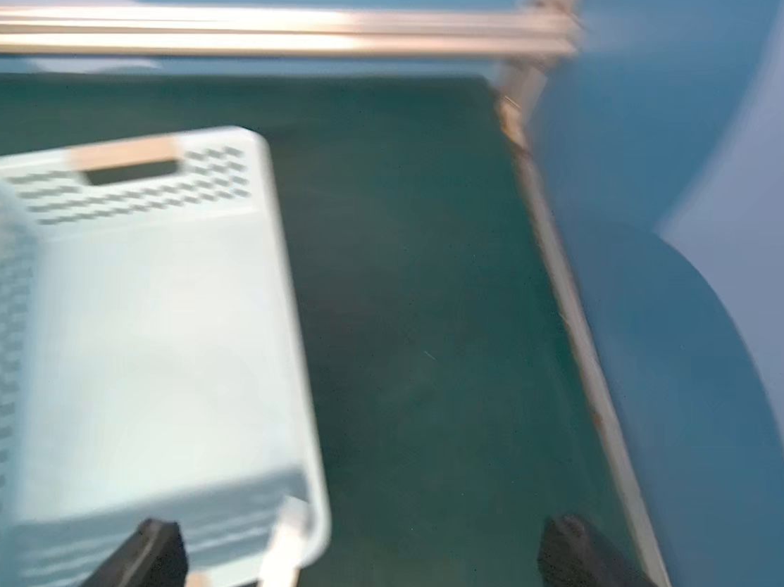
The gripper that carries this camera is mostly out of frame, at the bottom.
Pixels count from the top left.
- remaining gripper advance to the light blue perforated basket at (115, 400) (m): 0.219
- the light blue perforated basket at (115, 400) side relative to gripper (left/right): left
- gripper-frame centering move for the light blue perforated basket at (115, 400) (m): 0.183 left, then 0.149 down
